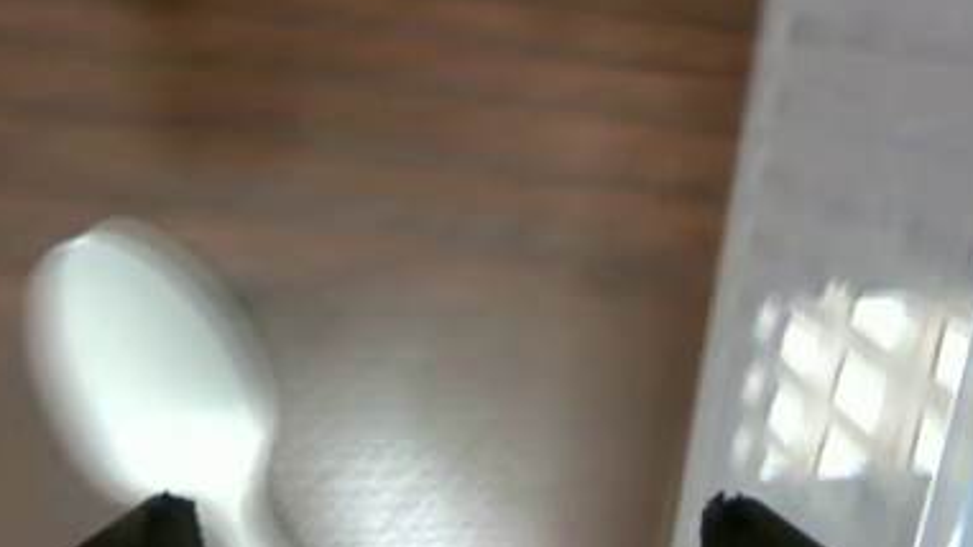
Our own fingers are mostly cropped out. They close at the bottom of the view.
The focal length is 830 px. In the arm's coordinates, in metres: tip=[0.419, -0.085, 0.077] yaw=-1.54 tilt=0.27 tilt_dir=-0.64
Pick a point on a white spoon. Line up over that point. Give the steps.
White spoon: pixel (157, 389)
Where the gripper would land: (371, 304)
Error right in the image ~ -0.047 m
Error up in the image ~ -0.018 m
Image right, in the arm's axes = (cos(yaw), sin(yaw)) = (cos(-1.54), sin(-1.54)) = (0.031, -1.000)
Image up, in the arm's axes = (-sin(yaw), cos(yaw)) = (1.000, 0.031)
Move = error right * image right + error up * image up = -0.047 * (0.031, -1.000) + (-0.018) * (1.000, 0.031) = (-0.019, 0.046) m
Goal = tip + move = (0.419, -0.085) + (-0.019, 0.046) = (0.400, -0.039) m
Length of the move = sqrt((-0.019)**2 + 0.046**2) = 0.050 m
Lined up to begin with (within 0.02 m)? 0.050 >= 0.02, so no
